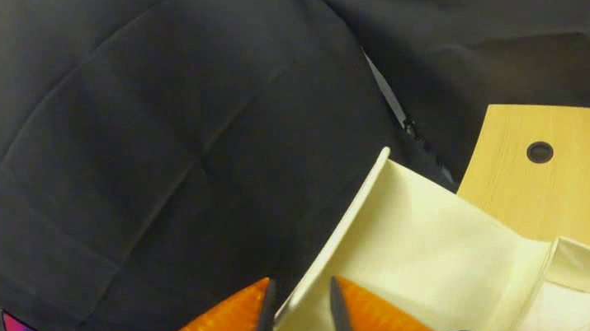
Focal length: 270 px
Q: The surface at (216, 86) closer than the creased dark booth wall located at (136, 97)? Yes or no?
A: No
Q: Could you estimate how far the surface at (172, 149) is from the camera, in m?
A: 0.527
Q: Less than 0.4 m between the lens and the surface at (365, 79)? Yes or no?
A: No
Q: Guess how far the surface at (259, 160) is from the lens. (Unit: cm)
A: 61.9
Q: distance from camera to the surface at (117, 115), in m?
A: 0.462
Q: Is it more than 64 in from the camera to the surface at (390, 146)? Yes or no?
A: No
